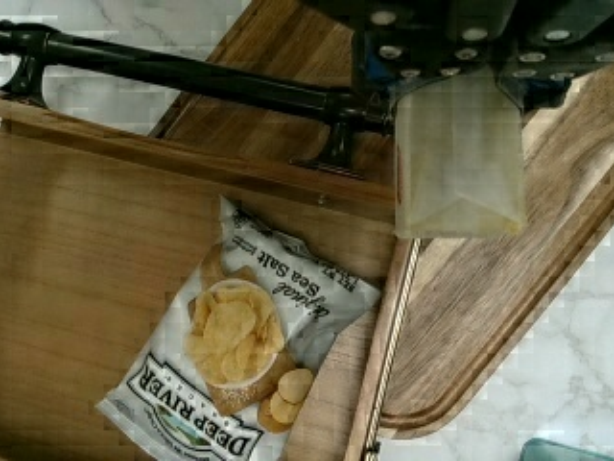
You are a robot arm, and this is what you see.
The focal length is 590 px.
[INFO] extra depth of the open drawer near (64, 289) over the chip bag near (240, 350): 7.6cm
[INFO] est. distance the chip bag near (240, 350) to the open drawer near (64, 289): 16.2cm
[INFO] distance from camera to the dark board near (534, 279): 41.4cm
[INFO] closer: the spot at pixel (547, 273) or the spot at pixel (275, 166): the spot at pixel (275, 166)
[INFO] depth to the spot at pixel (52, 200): 46.6cm
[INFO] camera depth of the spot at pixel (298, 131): 44.3cm
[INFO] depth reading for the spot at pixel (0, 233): 47.0cm
